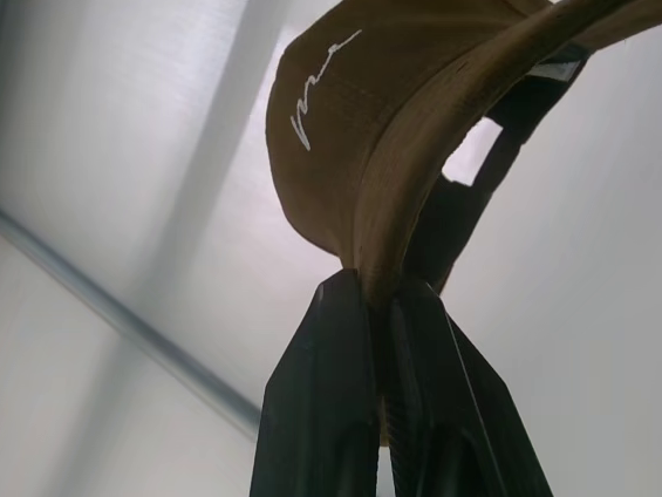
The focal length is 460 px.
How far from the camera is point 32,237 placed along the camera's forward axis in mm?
908

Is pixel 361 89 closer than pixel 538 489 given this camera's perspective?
No

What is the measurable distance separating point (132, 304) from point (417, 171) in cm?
83.3

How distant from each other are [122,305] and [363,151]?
0.801 m

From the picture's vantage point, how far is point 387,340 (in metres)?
0.085

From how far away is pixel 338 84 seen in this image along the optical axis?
159mm

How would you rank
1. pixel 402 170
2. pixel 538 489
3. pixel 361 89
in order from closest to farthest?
pixel 538 489 → pixel 402 170 → pixel 361 89

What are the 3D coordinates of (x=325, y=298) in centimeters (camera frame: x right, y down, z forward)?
(-0.1, 0.9, 8.0)

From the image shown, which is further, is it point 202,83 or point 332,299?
point 202,83

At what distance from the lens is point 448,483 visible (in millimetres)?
62

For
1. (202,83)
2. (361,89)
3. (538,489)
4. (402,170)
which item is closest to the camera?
(538,489)

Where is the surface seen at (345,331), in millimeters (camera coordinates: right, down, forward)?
(2, 13, 74)

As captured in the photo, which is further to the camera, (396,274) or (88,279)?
(88,279)

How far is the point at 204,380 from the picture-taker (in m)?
0.771

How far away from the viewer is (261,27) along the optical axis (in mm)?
631

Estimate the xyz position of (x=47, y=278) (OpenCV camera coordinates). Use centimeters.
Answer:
(-53.6, 5.7, 85.8)

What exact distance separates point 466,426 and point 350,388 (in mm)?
16

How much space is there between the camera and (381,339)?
3.36 inches

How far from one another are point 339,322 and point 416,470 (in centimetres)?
2.4

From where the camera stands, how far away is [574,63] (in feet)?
0.408

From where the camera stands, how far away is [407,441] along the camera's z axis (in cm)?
6.5
